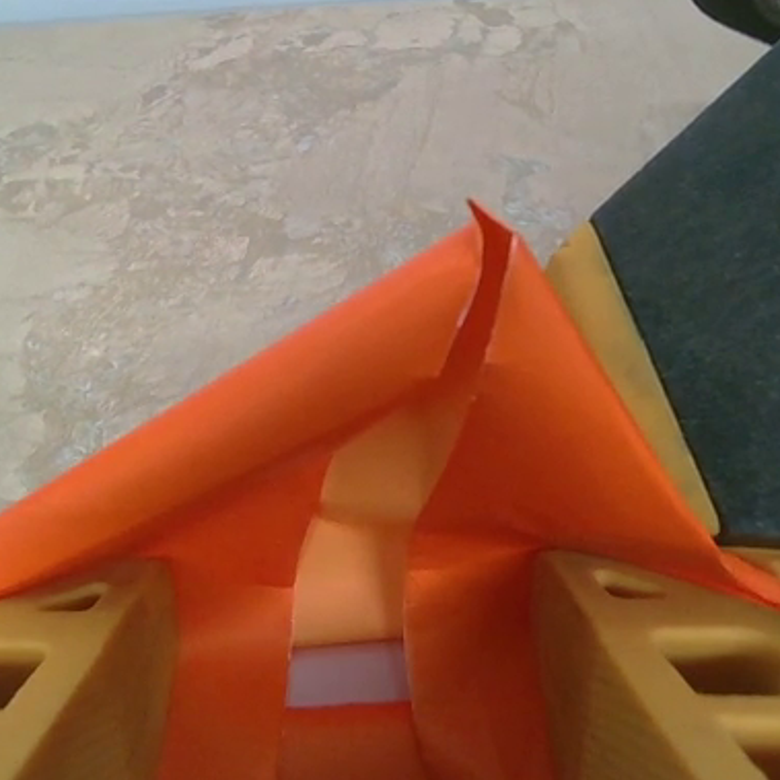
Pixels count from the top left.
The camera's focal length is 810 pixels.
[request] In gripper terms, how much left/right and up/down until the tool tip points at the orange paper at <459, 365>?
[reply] Roughly 0.012 m to the right and 0.028 m up.
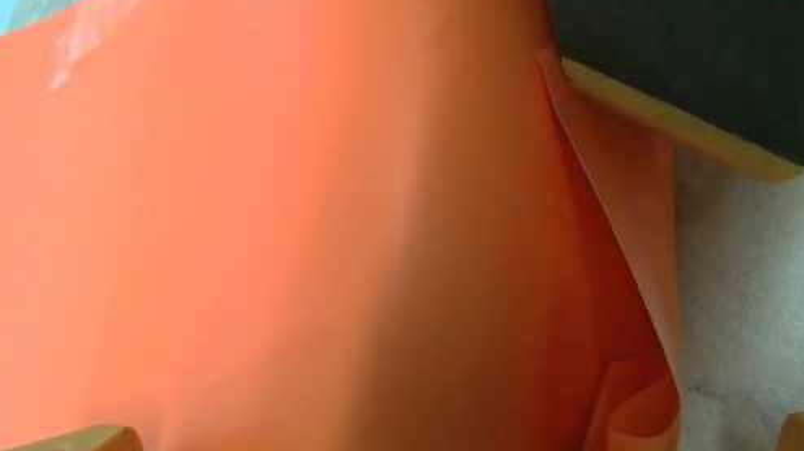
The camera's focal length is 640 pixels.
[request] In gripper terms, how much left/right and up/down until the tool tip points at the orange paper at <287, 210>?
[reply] Roughly 0.025 m to the left and 0.031 m up.
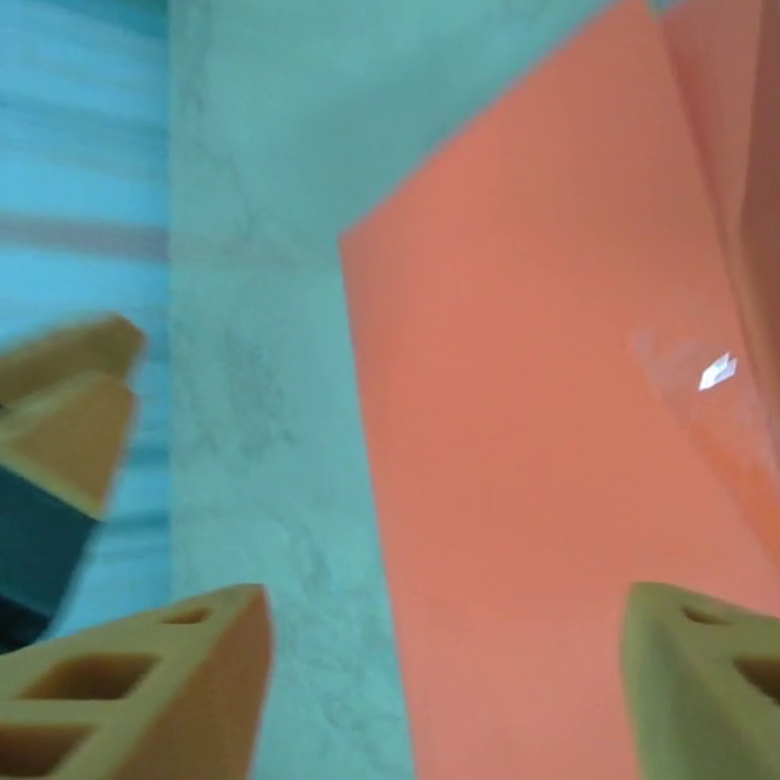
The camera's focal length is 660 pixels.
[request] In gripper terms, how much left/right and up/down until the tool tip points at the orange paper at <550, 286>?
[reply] Roughly 0.025 m to the right and 0.019 m up.
